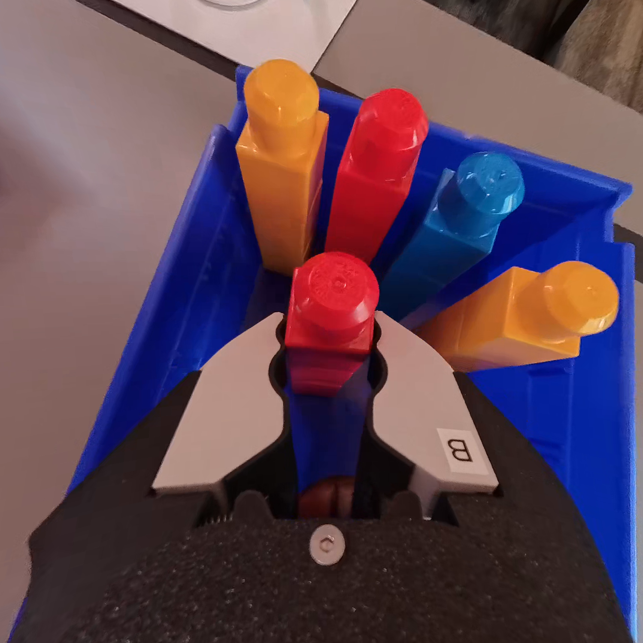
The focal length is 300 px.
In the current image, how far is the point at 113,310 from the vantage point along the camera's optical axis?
8.67 inches

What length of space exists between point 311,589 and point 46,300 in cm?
26.2

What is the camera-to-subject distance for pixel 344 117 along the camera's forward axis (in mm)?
157

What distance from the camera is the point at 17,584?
0.576ft

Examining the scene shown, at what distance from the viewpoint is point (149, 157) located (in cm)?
25.3

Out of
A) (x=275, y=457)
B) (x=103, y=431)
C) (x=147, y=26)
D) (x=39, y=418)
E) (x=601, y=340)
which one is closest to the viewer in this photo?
(x=275, y=457)

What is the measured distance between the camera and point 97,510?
0.189 ft

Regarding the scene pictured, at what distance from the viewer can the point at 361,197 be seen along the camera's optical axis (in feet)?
0.449

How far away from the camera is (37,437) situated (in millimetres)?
196

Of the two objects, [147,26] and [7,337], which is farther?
[147,26]

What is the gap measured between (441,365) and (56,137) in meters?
0.327

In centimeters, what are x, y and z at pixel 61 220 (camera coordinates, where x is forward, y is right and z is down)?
(23.3, -19.0, -7.3)

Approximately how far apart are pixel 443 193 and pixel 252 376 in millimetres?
104

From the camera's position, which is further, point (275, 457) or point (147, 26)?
point (147, 26)

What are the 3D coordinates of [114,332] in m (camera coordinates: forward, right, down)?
(0.216, -0.144, 0.009)

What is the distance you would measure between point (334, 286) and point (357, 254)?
0.095 meters

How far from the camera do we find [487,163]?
11.2 centimetres

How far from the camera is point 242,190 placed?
0.176m

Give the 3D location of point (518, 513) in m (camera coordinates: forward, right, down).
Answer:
(0.055, 0.038, 0.037)

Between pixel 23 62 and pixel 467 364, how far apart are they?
1.338ft

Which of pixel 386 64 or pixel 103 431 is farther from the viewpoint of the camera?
pixel 386 64

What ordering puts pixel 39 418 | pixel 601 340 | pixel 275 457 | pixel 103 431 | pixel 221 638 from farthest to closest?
1. pixel 39 418
2. pixel 601 340
3. pixel 103 431
4. pixel 275 457
5. pixel 221 638

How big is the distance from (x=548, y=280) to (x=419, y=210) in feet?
0.210
